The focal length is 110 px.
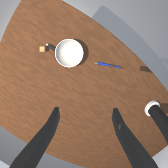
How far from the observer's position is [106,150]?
2.051 feet

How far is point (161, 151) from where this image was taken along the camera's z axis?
674 mm

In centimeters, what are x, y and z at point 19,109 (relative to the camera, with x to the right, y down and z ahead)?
(-35.3, 13.9, 50.7)

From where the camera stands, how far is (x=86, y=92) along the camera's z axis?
0.459m

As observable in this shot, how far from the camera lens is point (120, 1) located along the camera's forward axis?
2.760 feet

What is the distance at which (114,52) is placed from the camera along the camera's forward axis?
0.394m

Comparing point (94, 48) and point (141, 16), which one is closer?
point (94, 48)

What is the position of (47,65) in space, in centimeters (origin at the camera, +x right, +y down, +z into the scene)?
(-14.9, -7.5, 41.7)

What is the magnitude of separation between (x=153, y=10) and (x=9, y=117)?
1.645m

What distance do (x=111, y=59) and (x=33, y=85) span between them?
1.164 ft

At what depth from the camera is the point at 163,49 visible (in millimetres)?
1011

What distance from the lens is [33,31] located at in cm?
36.4

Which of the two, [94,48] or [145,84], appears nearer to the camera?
[94,48]

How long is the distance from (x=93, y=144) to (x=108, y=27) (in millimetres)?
1023

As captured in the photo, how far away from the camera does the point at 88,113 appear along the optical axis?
502mm

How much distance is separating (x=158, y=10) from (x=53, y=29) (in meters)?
1.258

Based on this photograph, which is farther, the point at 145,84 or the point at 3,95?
the point at 3,95
